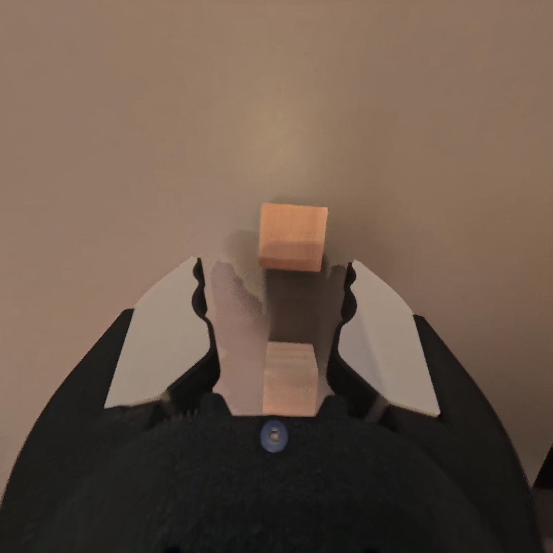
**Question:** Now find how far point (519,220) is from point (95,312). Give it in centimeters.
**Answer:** 34.0 cm

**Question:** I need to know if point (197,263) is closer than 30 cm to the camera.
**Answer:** yes

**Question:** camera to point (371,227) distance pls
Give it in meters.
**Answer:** 0.173 m

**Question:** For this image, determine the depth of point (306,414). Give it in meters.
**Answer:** 0.175 m

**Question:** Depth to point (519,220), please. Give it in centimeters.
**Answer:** 16.7 cm

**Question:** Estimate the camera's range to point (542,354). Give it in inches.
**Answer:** 7.7 in

